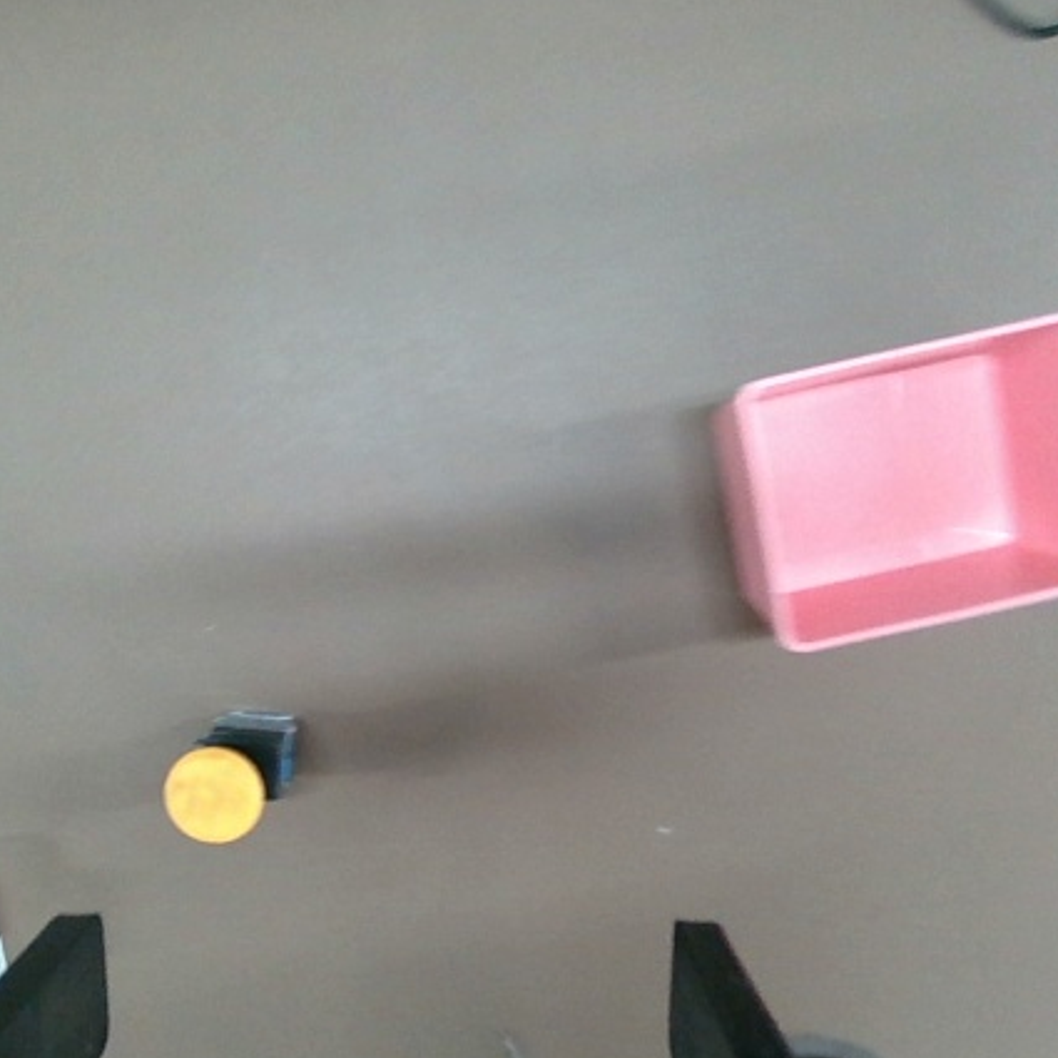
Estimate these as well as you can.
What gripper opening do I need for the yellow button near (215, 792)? 1.6 inches
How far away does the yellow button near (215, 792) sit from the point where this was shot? 14.9 inches
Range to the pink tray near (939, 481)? 17.4 inches
